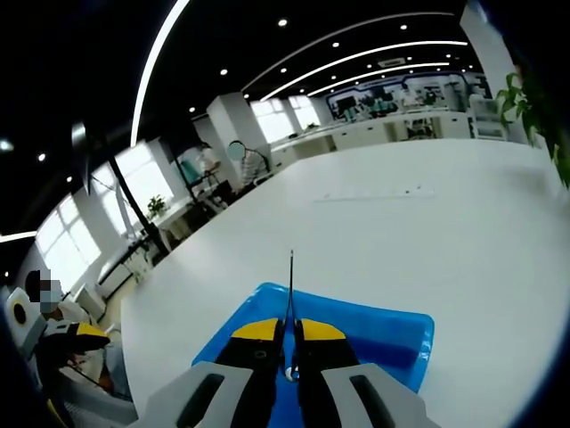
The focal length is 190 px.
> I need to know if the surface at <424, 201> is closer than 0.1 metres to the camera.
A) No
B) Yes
A
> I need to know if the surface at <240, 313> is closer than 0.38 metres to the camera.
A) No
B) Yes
B
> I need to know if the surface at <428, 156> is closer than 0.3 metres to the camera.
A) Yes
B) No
B
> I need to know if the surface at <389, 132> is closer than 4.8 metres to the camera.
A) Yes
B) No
A
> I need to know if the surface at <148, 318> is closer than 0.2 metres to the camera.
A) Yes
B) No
B
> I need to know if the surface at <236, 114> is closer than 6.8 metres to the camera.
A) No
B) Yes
B
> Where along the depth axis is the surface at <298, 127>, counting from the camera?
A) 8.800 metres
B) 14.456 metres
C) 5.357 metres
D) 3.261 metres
C
